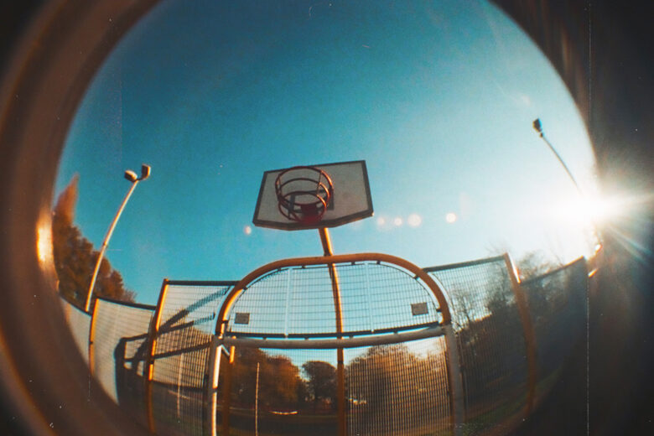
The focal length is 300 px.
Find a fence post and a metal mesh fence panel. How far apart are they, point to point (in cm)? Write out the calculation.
Fence post: at (526, 330), depth ≈ 400.0 cm
Metal mesh fence panel: at (317, 307), depth ≈ 467.8 cm
Gap in the image plane ≈ 278.2 cm
Depth gap = 467.8 − 400.0 = 67.8 cm
Distance = √(gap in the image plane² + depth gap²) = √(278.2² + 67.8²) = 286.3 cm
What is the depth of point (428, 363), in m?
4.432
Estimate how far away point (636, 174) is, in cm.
339.7
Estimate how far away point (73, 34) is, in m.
3.498
